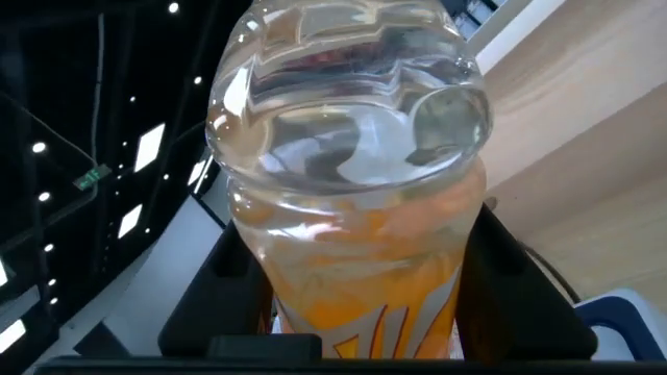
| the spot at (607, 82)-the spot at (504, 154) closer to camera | The spot at (607, 82). |
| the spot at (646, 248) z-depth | 0.251 metres. |
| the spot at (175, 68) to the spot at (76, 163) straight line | 1.158 metres. |
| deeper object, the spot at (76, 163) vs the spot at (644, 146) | The spot at (76, 163). |
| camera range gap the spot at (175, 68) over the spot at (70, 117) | 0.534 metres. |
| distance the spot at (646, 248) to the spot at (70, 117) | 3.231 metres. |
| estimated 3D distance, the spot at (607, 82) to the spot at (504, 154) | 0.130 metres. |
